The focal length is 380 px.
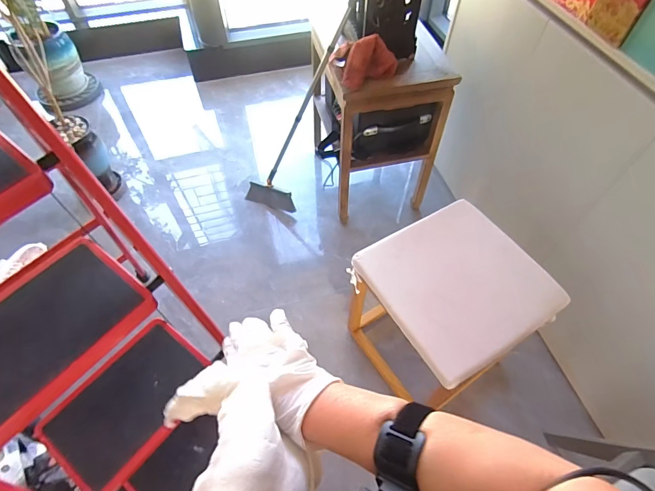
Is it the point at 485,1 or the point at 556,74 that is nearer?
the point at 556,74

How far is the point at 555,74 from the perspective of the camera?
1.06 meters

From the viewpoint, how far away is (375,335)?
1293 millimetres

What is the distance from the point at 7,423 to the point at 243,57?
7.074 feet

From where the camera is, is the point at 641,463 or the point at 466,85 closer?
the point at 641,463

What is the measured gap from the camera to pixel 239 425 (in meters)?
0.31

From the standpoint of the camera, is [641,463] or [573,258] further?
[573,258]

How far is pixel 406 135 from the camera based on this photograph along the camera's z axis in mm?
1368

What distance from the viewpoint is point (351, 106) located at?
1.16 metres

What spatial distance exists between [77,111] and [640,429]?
282.5cm

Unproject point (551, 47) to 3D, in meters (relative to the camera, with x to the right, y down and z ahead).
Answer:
(0.611, -0.541, 1.039)

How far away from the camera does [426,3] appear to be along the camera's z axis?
2260mm

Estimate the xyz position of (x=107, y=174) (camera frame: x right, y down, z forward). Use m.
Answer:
(-0.947, -0.306, 1.642)

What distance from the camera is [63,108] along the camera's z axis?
2.09 metres

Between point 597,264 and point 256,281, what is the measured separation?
1141 mm

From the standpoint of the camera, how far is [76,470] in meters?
0.69

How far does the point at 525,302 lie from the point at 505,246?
167 millimetres

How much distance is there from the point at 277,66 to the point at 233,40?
0.28 metres

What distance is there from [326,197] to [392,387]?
2.950ft

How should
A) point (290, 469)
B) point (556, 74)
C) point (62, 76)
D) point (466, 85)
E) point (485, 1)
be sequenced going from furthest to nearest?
point (62, 76)
point (466, 85)
point (485, 1)
point (556, 74)
point (290, 469)

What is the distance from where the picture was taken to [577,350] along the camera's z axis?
4.148ft

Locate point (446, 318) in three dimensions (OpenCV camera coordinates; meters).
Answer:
(0.275, 0.169, 0.885)

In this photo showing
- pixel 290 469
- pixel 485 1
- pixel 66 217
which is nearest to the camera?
pixel 290 469
